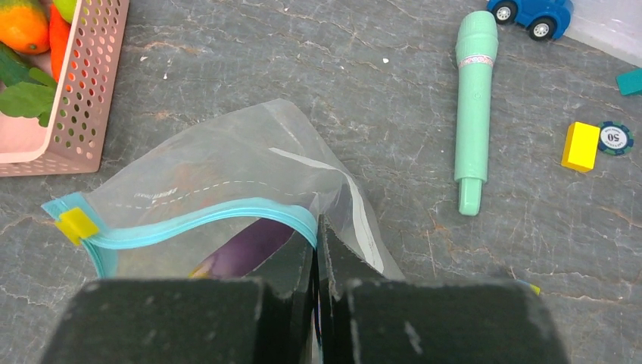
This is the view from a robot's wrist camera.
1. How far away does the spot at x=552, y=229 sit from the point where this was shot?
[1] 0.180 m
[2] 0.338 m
2
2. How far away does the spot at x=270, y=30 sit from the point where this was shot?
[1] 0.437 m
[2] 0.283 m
1
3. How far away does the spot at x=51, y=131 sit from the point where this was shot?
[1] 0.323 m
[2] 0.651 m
1
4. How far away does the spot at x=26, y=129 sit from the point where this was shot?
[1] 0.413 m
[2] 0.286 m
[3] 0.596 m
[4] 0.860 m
1
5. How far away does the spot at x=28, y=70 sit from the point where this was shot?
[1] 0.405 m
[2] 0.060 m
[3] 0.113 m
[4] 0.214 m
1
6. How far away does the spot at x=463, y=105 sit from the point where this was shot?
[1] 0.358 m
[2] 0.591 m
1
